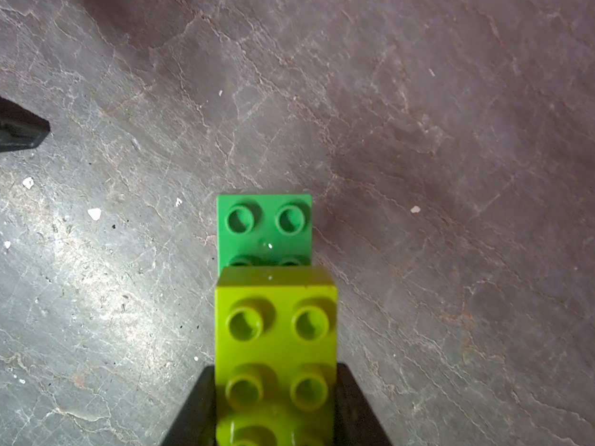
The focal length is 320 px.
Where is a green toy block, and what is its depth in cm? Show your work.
Position in the image: (275, 304)
Edges: (215, 381), (335, 381)
Size in pixels = 335 - 215 = 120 px
Actual size ~ 3.1 cm
Depth = focal length * actual size / size in pixels = 320 * 3.1 / 120 = 8.3 cm
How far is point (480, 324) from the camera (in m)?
0.27
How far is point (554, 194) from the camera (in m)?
0.26
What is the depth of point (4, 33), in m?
0.22
